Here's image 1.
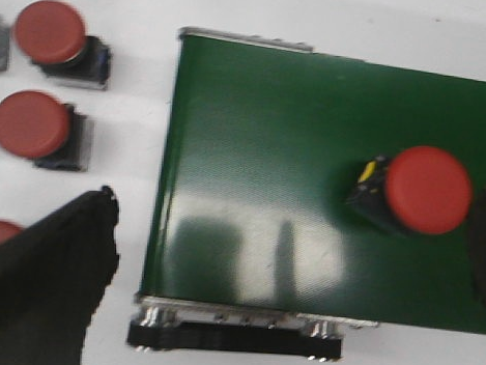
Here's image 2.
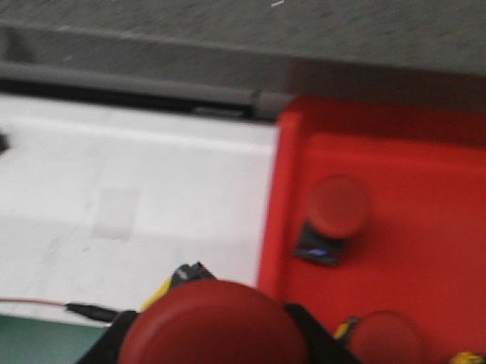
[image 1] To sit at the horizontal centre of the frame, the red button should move left.
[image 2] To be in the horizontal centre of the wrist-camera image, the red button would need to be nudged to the left.
